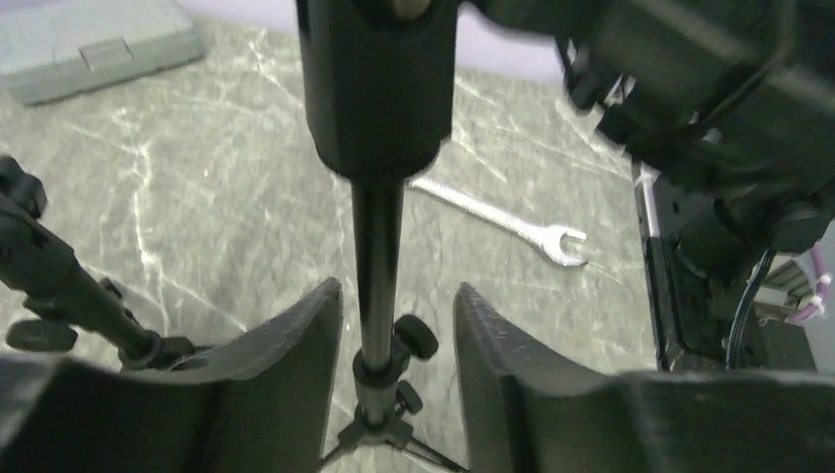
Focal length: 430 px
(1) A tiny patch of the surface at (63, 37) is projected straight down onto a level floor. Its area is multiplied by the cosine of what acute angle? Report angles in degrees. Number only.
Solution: 2
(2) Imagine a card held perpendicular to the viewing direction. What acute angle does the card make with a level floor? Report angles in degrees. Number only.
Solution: 36
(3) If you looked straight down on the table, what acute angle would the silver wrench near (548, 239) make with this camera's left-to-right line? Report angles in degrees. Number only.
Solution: 21
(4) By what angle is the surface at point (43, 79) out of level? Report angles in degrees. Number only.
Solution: 89
